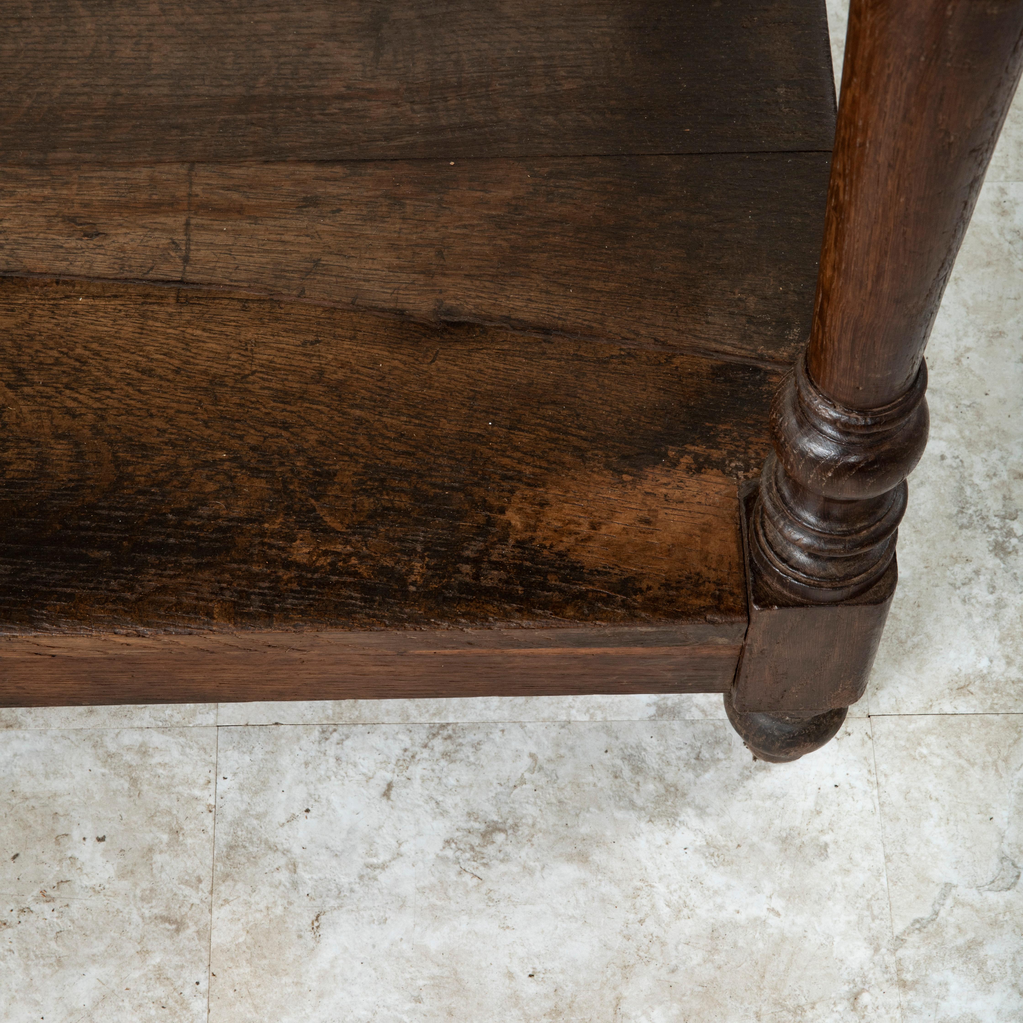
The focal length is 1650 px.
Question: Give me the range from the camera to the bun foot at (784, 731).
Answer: 92.5 centimetres

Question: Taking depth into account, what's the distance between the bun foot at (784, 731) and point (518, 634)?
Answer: 21.4 centimetres

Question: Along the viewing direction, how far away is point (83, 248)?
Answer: 90.2 centimetres

